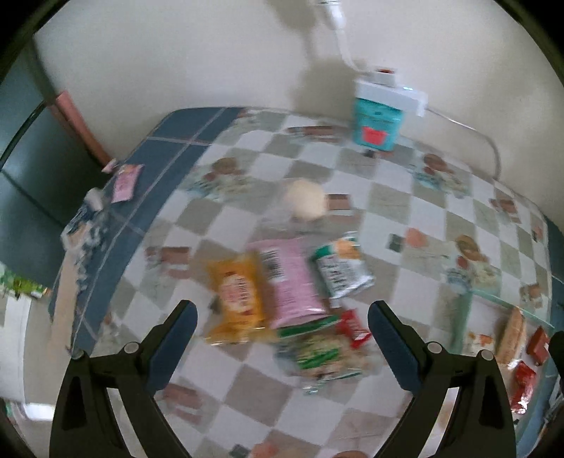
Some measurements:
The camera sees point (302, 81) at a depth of 13.1 in.
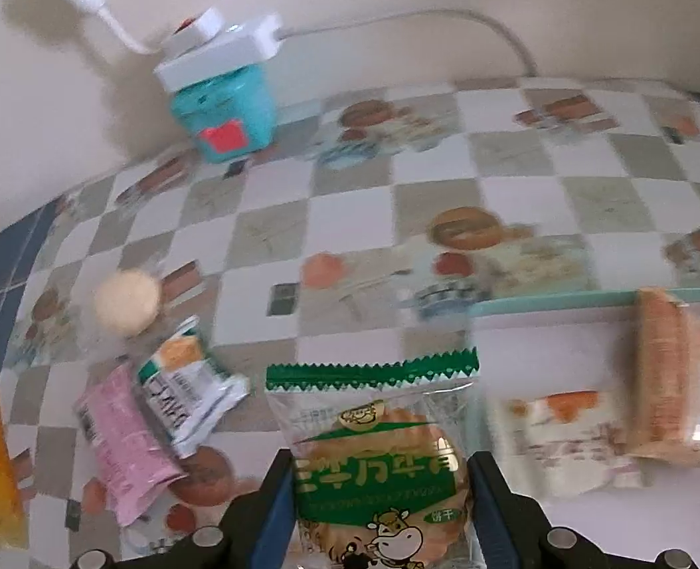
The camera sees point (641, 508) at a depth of 5.9 in.
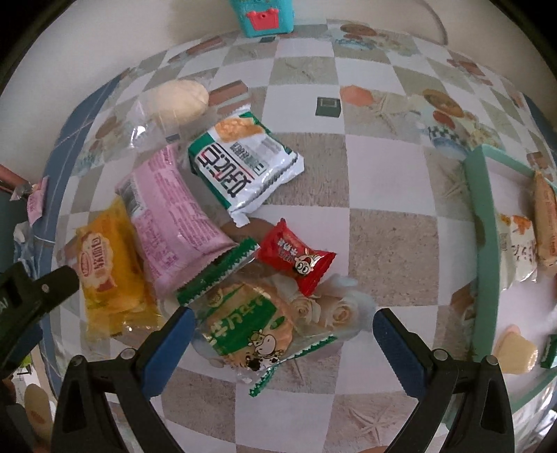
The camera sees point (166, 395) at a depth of 4.7 in.
